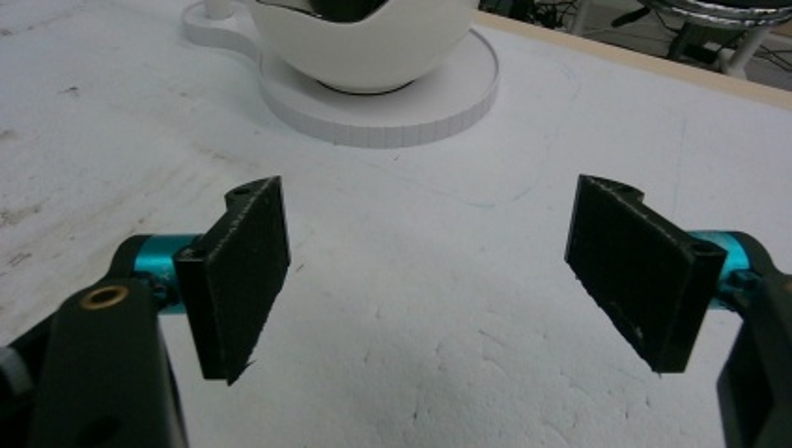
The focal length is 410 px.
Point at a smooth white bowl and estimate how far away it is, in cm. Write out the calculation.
Pixel: (367, 56)
Edges: (273, 46), (454, 46)
Size in the image = 454 - 273 = 181 px
Actual size ≈ 10.0 cm
Depth = focal length · actual size / size in the image = 410 · 10.0 / 181 = 22.7 cm
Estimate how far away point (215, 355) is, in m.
0.077
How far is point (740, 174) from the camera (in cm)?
23.3
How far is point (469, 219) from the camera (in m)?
0.205
